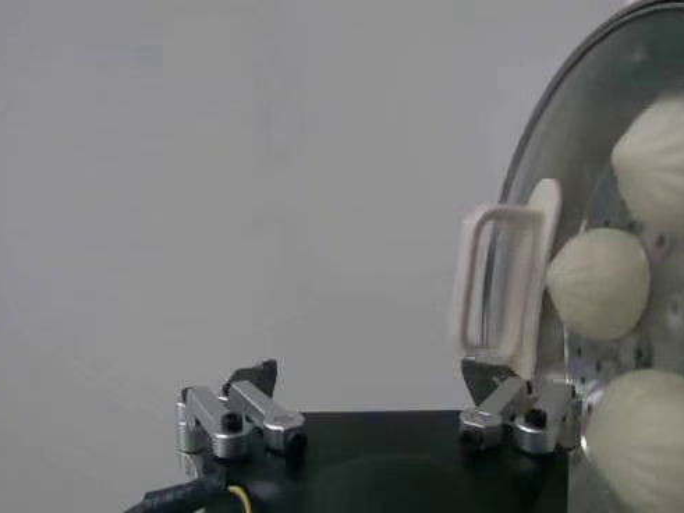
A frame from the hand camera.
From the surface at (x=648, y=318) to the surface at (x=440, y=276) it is 30 cm.
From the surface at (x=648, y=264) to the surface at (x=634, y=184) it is 7 cm.
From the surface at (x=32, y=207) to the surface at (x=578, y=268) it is 62 cm.
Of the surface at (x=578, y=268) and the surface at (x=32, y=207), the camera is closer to the surface at (x=578, y=268).
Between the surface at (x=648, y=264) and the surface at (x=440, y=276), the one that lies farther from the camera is the surface at (x=440, y=276).
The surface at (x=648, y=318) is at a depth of 29 cm.
